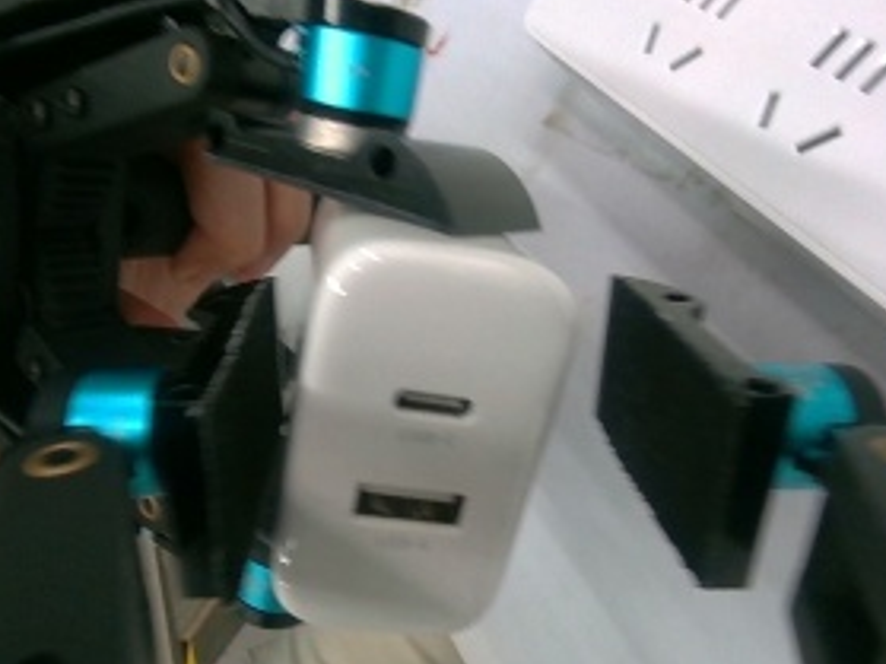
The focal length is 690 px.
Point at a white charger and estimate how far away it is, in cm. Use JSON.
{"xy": [439, 316], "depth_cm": 7.0}
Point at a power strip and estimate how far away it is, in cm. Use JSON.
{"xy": [862, 103], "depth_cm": 12.6}
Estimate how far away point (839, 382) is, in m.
0.081
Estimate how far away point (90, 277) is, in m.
0.144
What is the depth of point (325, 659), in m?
0.400
